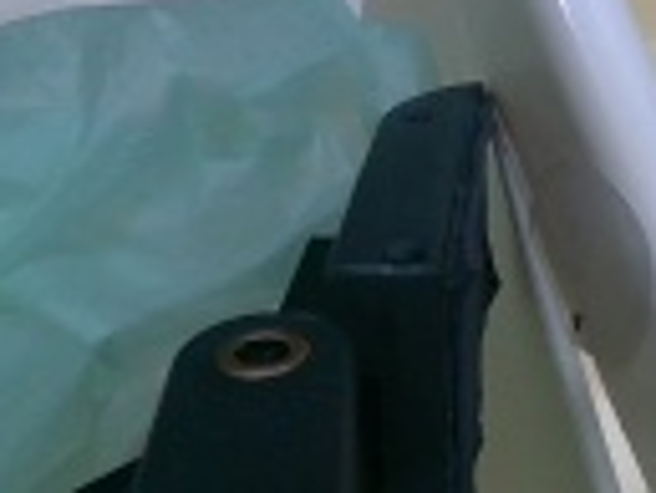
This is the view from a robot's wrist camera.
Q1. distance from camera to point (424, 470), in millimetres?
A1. approximately 79mm

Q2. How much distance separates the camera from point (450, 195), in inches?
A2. approximately 3.3in

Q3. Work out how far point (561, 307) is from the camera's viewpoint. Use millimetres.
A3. approximately 98mm

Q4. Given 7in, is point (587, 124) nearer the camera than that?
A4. yep

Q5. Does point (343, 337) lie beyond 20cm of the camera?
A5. nope

